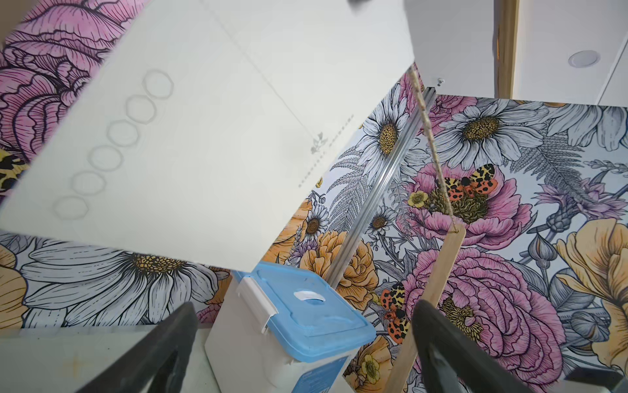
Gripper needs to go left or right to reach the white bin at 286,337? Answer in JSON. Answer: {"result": "left"}
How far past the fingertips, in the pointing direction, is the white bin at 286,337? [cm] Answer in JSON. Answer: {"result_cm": 13.3}
